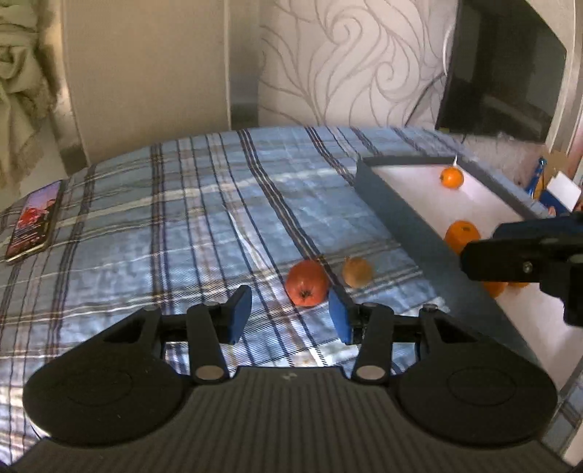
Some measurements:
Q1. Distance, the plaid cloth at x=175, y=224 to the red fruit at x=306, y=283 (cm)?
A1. 15 centimeters

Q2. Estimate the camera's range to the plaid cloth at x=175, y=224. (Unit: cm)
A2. 25 centimeters

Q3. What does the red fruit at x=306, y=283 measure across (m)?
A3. 0.03 meters

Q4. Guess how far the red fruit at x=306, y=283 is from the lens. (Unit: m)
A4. 0.18 meters

